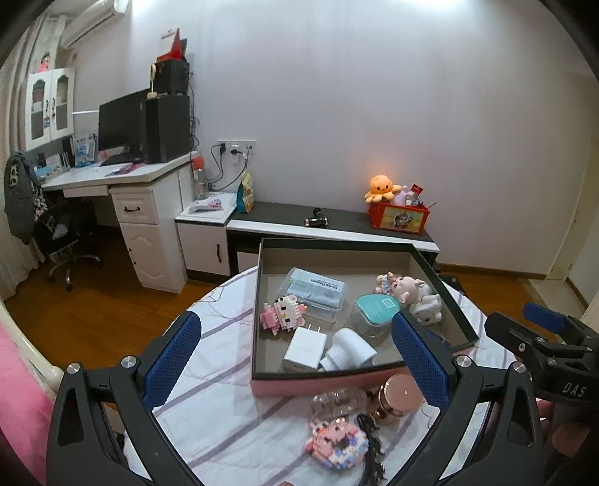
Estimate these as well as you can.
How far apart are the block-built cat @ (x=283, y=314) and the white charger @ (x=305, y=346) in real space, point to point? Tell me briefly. approx 49 millimeters
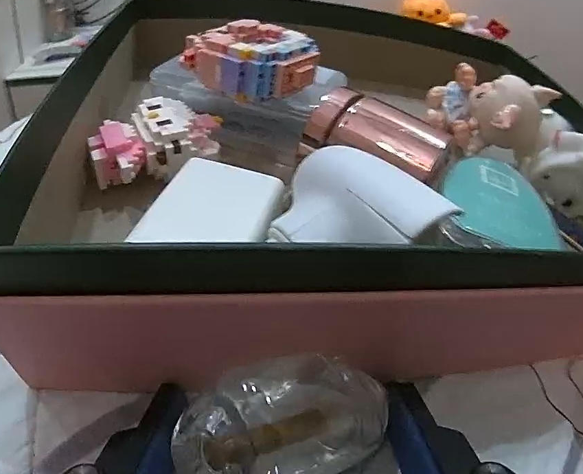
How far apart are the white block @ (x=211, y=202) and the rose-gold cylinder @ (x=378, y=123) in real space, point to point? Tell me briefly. approx 68 millimeters
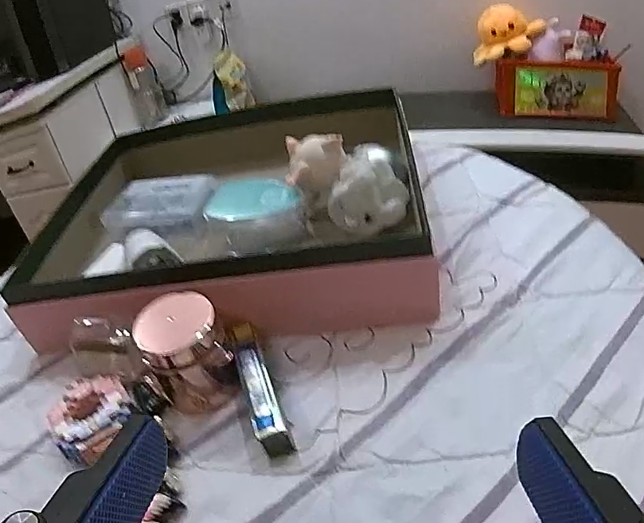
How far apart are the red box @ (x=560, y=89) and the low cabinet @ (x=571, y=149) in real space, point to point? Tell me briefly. approx 188 millimeters
